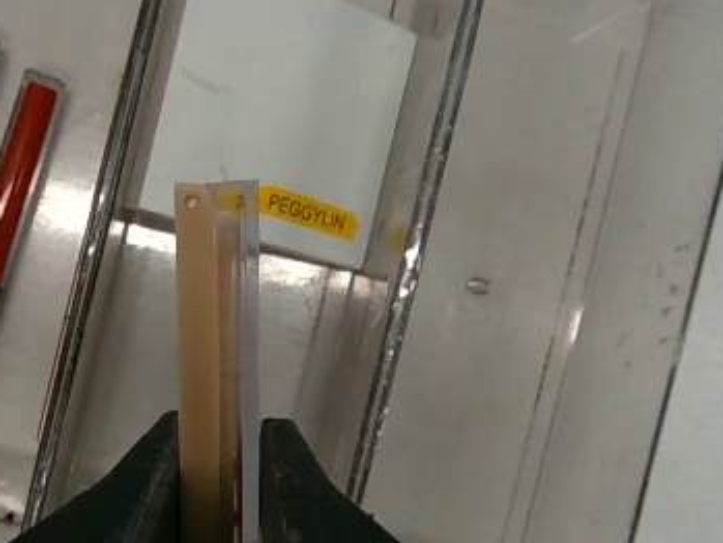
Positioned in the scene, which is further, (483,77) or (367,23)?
(483,77)

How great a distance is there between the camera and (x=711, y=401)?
0.293 m

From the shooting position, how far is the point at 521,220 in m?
0.280

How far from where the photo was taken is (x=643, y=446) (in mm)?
227

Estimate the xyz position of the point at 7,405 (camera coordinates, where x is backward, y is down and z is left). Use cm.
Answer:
(-24.1, 4.2, 11.1)

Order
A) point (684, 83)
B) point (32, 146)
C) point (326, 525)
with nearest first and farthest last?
point (326, 525) → point (32, 146) → point (684, 83)

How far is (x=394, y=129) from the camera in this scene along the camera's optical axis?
9.94 inches

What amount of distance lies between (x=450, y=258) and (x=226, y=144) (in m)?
0.088

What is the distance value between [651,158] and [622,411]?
3.15 inches

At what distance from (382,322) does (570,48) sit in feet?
0.419

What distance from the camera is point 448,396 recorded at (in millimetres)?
273

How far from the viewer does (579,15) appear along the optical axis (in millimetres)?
286

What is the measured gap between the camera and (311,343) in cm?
26.3

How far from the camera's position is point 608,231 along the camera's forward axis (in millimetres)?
282

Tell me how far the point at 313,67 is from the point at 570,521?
15.8cm

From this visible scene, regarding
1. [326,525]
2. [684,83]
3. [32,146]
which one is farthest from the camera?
[684,83]

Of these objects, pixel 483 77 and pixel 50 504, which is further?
pixel 483 77

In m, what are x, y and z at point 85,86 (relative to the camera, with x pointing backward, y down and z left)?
(-0.250, -0.058, 0.086)

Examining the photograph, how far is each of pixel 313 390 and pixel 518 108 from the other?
11.5 centimetres

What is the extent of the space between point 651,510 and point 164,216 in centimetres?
19.4

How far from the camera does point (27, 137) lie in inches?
9.22

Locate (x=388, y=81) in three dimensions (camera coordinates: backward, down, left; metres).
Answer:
(-0.252, -0.057, -0.007)

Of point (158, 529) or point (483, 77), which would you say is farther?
point (483, 77)
